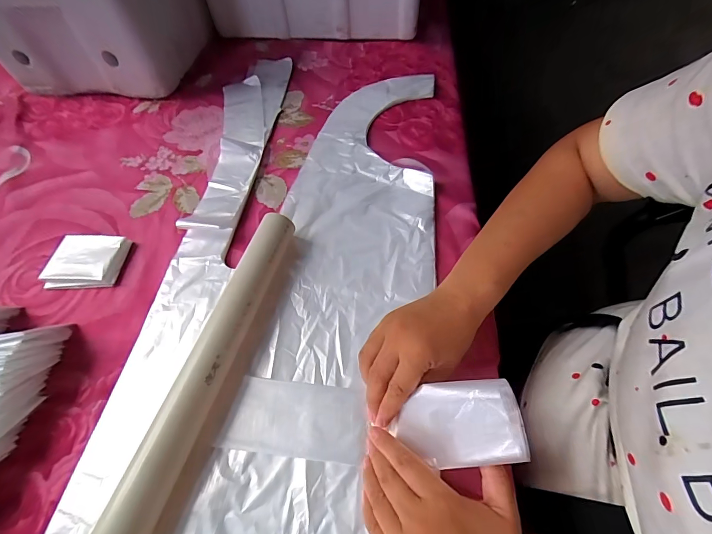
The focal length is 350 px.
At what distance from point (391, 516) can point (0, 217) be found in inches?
23.08

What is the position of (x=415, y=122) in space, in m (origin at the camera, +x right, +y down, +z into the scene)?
(0.091, -0.220, 0.537)

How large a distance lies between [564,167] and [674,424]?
22.5cm

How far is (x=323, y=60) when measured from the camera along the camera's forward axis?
636 mm

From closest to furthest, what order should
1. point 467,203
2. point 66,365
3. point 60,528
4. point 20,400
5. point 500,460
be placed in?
point 500,460, point 60,528, point 20,400, point 66,365, point 467,203

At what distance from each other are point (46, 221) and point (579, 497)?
64.1cm

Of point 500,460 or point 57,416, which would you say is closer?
point 500,460

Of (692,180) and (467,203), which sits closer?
(692,180)

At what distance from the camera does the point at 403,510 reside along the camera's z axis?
23.9cm

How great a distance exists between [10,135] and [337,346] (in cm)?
62.7

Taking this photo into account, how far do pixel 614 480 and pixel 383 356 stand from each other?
0.184 m

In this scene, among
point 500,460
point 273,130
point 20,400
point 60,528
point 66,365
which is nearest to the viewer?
point 500,460

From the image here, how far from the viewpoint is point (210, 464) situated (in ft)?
0.982

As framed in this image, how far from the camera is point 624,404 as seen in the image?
22.8cm

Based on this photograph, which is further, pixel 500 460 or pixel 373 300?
pixel 373 300

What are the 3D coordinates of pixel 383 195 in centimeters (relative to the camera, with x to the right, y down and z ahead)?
(3.5, -9.3, 45.8)

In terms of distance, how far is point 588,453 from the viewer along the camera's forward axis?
0.271 meters

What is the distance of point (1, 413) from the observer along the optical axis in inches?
11.78

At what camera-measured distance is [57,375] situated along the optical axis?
0.351m

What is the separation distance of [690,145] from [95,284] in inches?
21.78

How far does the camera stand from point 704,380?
7.18 inches

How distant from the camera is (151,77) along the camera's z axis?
55.6cm

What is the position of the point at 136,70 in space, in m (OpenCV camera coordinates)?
(-0.343, -0.306, 0.549)
